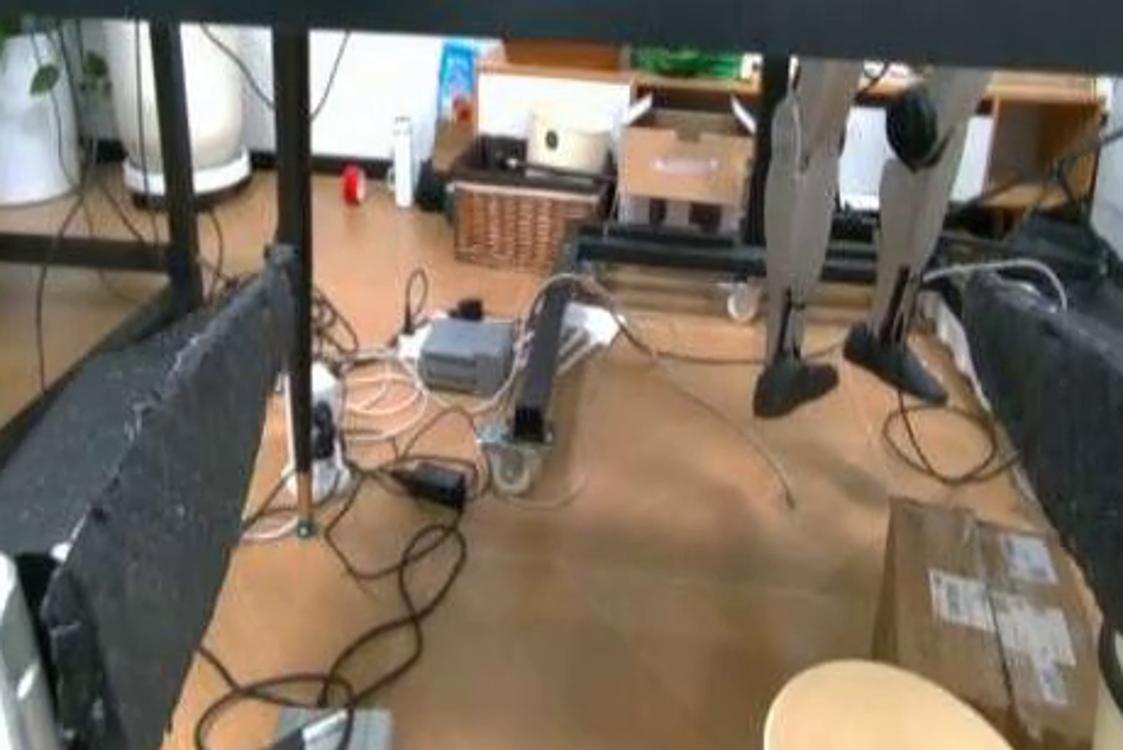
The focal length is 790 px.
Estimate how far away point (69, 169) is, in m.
2.597
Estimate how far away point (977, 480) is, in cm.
146.6
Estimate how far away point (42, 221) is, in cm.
240.4
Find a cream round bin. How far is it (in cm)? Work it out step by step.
Location: (858, 731)
Endpoints: (764, 734), (994, 732)
Size in the image = √((994 - 764)² + (734 - 732)²) = 230 px
Actual size ≈ 20.0 cm
Depth = focal length · actual size / size in the image = 790 · 20.0 / 230 = 68.7 cm
